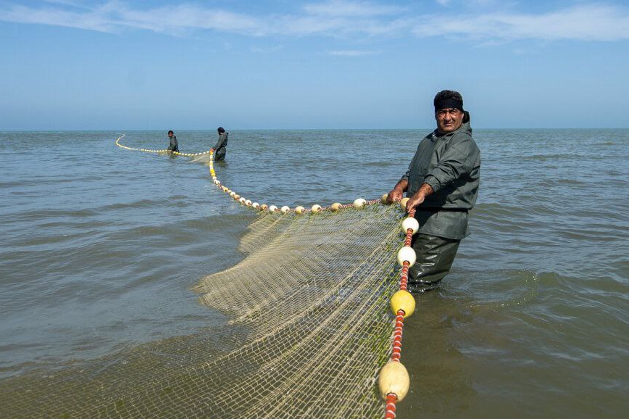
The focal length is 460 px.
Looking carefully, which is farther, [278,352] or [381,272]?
[381,272]

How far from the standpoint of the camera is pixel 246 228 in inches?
325

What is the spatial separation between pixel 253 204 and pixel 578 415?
5281mm

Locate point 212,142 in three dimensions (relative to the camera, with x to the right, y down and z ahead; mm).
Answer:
(-12953, -8503, 57050)

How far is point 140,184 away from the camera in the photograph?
44.1 feet

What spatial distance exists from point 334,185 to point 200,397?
11225 mm

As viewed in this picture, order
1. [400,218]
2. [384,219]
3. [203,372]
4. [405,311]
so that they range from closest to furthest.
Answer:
[405,311] → [203,372] → [400,218] → [384,219]

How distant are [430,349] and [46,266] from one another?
4.60 metres

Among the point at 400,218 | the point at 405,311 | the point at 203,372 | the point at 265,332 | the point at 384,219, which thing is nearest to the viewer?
the point at 405,311

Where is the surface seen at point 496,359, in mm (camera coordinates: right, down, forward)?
(1365, 1133, 3802)

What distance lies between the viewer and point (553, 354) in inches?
154

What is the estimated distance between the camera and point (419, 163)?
13.5 feet

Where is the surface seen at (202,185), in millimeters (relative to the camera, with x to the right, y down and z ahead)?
(-3340, -726, 13444)

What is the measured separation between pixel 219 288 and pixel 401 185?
2.21m

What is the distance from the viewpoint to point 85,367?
334 centimetres

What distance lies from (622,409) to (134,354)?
10.9 ft

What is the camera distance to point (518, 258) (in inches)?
261

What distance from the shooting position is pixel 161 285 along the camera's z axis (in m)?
5.19

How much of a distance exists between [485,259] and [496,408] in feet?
11.8

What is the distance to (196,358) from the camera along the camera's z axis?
11.7 ft

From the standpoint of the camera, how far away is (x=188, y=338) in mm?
3883

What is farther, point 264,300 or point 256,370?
point 264,300

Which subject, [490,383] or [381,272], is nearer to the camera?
[490,383]
